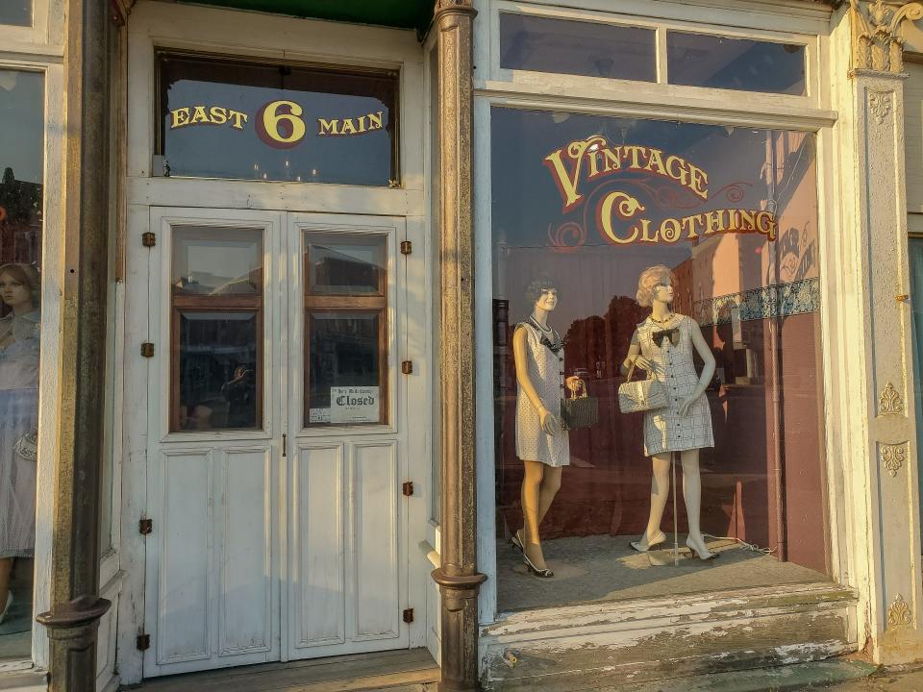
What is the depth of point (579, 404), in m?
4.074
